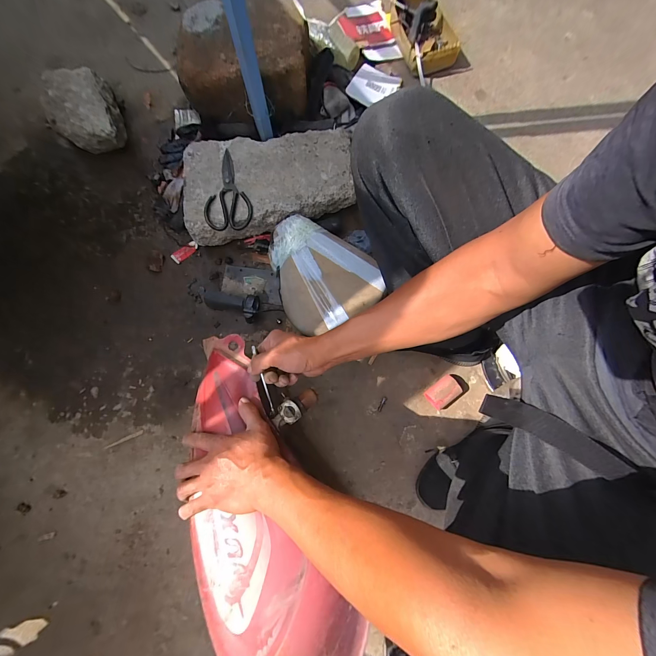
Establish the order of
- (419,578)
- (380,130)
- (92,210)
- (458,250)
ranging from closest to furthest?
(419,578), (380,130), (458,250), (92,210)

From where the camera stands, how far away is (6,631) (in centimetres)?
56.8

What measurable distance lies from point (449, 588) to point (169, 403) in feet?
2.155

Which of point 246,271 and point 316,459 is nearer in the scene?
point 316,459

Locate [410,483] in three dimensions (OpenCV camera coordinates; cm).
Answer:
(17.4, 32.7, 61.7)

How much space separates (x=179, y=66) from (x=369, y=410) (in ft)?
2.756

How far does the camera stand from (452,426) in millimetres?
640

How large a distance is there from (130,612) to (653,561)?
82.5 centimetres

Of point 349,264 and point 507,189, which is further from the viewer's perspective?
point 349,264

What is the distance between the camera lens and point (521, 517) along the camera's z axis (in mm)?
287

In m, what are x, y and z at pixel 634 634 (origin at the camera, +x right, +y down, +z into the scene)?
(0.131, 0.131, 0.125)

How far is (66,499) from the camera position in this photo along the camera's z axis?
0.622m

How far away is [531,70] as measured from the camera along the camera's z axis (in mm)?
773

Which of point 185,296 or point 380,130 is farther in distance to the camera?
point 185,296

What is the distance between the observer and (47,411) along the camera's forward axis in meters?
0.658

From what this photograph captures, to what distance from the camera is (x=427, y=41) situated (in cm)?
74.2

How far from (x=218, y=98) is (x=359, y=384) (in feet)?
2.358

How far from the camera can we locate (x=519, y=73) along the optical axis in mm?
773

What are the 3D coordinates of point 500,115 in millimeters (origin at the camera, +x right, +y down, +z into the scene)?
(443, -545, 755)

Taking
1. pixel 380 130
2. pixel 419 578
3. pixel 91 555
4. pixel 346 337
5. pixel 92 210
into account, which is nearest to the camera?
pixel 419 578

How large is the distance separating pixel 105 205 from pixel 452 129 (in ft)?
2.679

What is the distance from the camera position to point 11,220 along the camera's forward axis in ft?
2.347

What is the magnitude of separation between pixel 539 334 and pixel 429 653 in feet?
1.091
